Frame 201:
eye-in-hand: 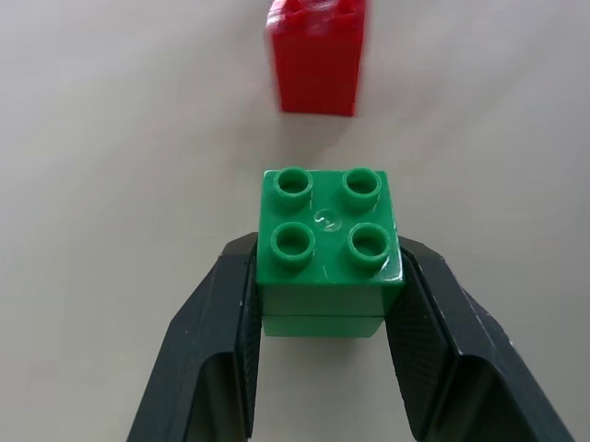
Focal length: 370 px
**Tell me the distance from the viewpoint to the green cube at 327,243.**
About 7.9 cm

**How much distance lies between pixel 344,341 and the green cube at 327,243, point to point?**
About 2.8 cm

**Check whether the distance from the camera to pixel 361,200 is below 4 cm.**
No

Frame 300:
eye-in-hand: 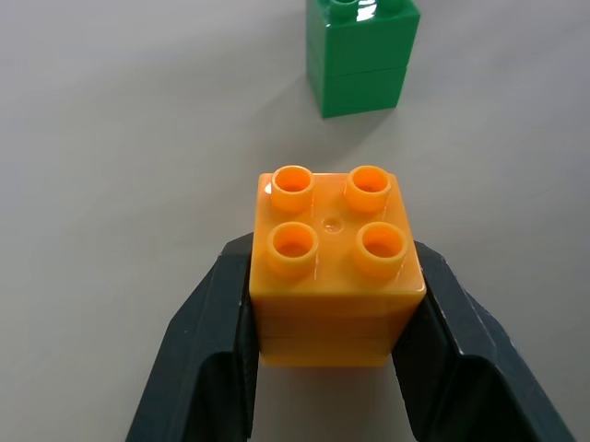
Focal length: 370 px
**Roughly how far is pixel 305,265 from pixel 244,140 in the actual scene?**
About 8.7 cm

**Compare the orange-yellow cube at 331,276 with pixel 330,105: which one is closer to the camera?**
The orange-yellow cube at 331,276

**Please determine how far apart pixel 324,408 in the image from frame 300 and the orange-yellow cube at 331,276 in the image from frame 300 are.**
About 2.9 cm

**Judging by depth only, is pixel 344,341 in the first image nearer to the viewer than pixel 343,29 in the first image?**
Yes

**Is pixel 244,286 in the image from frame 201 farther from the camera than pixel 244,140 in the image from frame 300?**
No

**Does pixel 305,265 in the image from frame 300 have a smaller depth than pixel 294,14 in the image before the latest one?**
Yes

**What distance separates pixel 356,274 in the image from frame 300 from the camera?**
About 6.8 cm

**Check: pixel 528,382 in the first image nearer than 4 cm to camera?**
No

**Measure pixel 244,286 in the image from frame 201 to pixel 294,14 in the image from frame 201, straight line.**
About 9.8 cm

